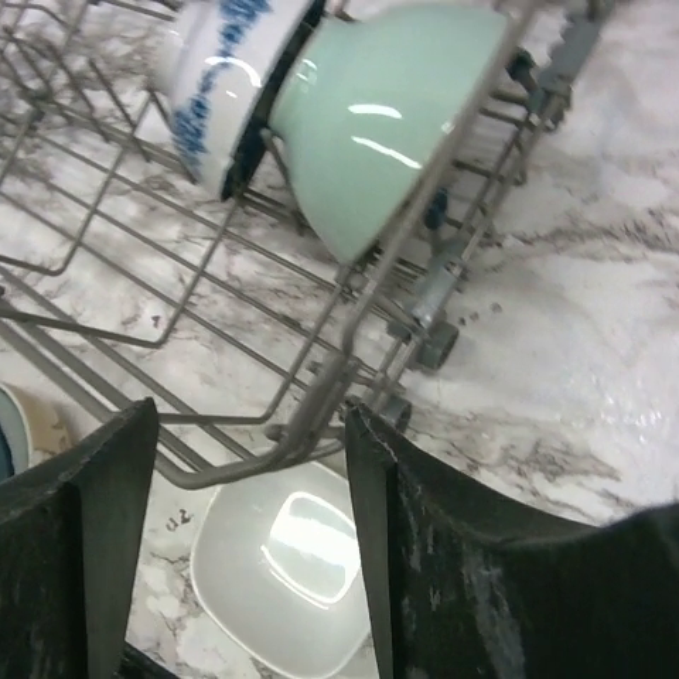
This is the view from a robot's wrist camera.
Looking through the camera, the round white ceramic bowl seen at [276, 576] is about 33 centimeters away.
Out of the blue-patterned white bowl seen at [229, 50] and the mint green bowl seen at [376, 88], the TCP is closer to the mint green bowl.
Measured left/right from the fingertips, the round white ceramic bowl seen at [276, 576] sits 1 centimeter right.
